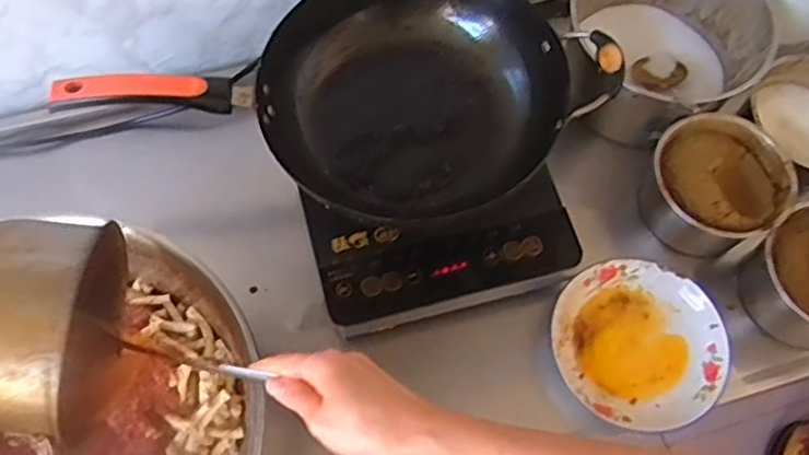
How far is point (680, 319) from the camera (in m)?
0.723
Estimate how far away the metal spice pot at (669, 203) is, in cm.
79.7
